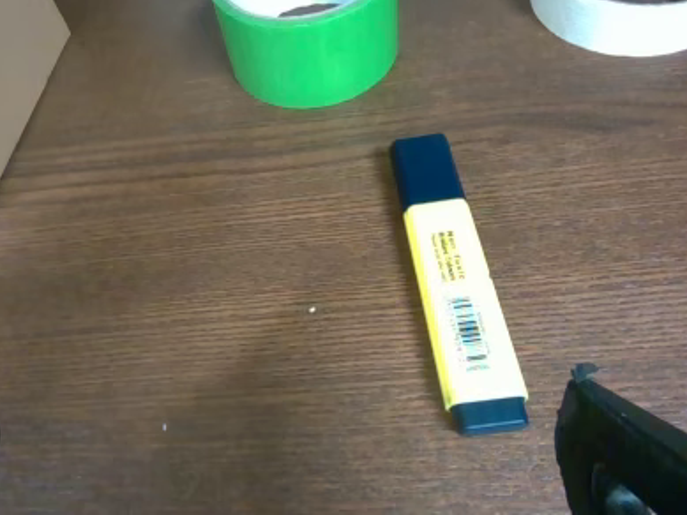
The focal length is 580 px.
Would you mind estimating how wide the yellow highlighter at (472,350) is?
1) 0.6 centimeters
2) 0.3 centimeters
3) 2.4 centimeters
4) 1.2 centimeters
3) 2.4 centimeters
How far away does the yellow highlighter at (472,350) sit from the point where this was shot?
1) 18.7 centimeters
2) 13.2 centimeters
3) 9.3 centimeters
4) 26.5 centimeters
1) 18.7 centimeters
